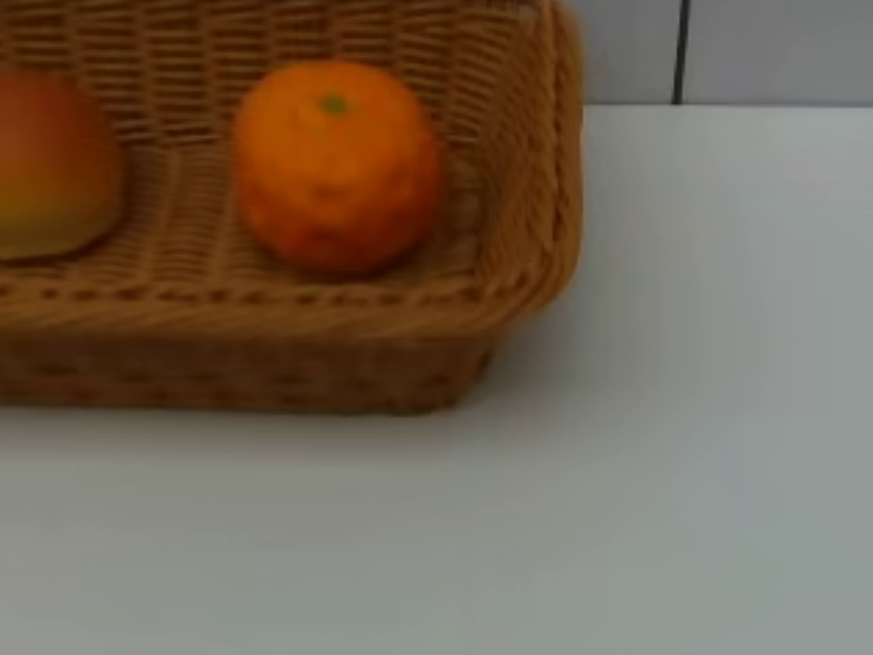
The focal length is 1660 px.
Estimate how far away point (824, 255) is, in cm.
59.5
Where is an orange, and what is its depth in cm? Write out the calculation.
Position in the image: (341, 183)
Endpoints: (236, 168), (443, 168)
Apparent size = 443 − 236 = 207 px
True size ≈ 6.9 cm
Depth = focal length × true size / apparent size = 1660 × 6.9 / 207 = 55.3 cm
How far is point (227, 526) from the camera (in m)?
0.52
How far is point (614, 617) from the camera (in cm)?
48.5
